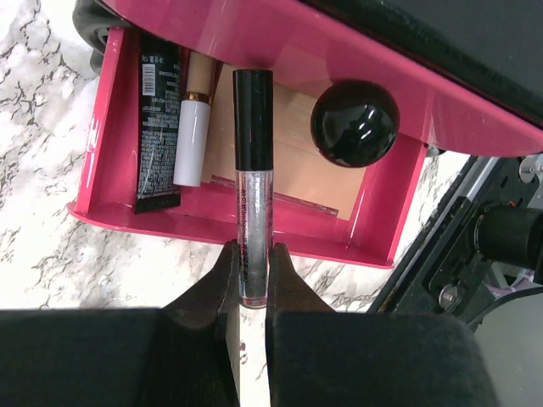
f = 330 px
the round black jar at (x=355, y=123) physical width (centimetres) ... 3.0
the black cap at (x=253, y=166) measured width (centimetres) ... 1.3
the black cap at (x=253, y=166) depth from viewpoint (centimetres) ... 12.0
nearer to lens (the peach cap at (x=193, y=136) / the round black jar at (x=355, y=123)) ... round black jar
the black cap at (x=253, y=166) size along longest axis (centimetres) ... 3.4
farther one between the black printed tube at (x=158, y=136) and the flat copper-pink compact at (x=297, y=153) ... flat copper-pink compact
